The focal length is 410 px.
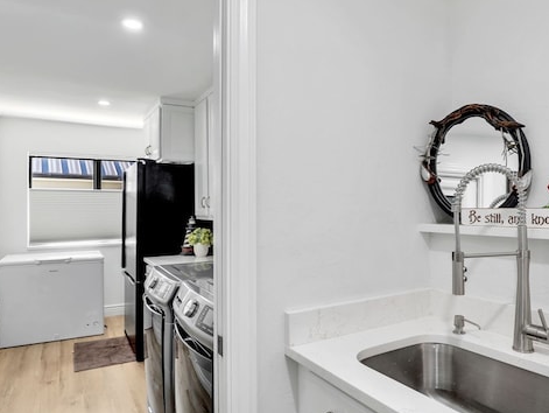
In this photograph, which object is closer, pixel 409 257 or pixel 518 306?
pixel 518 306

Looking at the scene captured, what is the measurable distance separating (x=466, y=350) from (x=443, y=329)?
0.40 ft

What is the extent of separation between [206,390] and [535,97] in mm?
1521

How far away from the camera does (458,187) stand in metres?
1.32

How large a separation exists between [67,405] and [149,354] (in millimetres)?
1012

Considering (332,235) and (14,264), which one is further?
(14,264)

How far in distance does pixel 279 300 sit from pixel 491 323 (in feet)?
2.46

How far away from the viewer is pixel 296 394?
4.19 ft

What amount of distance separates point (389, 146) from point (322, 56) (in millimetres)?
402

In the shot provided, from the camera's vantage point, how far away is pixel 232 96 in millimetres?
1165

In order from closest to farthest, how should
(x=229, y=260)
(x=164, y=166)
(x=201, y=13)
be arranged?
(x=229, y=260), (x=201, y=13), (x=164, y=166)

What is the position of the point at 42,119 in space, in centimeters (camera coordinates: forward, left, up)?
(475, 259, 97)

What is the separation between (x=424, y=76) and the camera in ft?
5.10

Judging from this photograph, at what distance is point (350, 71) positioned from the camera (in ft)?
4.51

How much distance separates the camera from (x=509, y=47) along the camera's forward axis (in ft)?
4.66

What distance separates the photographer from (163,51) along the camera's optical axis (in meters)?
2.70

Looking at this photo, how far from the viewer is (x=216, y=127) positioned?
1220 mm

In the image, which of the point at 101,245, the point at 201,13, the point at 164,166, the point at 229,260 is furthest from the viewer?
the point at 101,245

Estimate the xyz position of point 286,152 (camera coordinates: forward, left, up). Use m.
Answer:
(1.26, -0.04, 0.17)

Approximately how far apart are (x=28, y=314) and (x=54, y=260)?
1.76 ft

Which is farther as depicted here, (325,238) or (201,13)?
(201,13)

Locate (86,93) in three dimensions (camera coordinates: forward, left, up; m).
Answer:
(3.67, 1.63, 0.98)

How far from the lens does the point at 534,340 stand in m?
1.17
